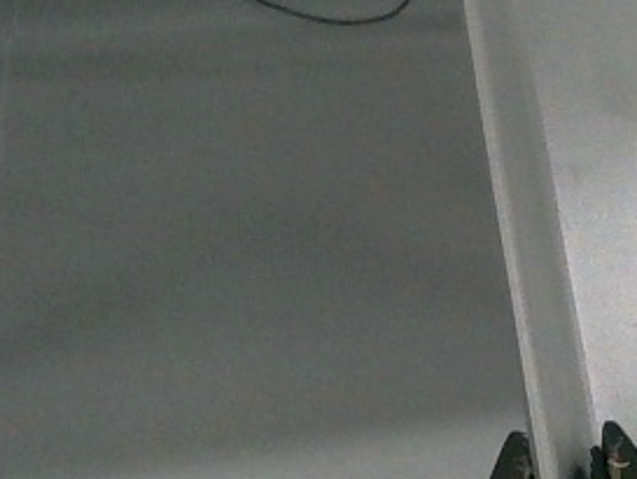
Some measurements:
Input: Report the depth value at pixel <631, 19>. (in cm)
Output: about 12.5 cm
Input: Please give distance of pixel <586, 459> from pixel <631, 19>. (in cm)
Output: about 6.4 cm
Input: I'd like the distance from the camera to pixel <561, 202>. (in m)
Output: about 0.113 m
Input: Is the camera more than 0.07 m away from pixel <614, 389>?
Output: yes
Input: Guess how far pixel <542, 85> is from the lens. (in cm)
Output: about 12.1 cm
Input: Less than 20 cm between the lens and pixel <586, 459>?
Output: yes
